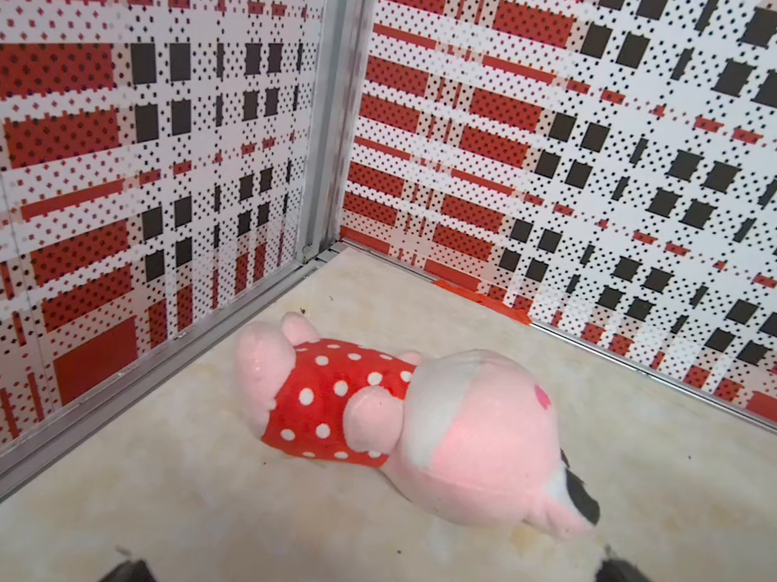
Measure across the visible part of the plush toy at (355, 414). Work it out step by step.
True size ≈ 17.2 cm
Edge pixels: (240, 392), (563, 454)
Size in the image = sqrt((563 - 240)^2 + (454 - 392)^2) = 329 px
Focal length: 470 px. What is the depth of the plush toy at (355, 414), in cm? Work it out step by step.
Depth = focal length * true size / size in the image = 470 * 17.2 / 329 = 24.6 cm
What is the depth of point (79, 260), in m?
0.306
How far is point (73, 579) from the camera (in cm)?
21.4
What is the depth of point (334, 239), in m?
0.587
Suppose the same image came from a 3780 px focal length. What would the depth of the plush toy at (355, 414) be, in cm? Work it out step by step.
Depth = focal length * true size / size in the image = 3780 * 17.2 / 329 = 197.6 cm
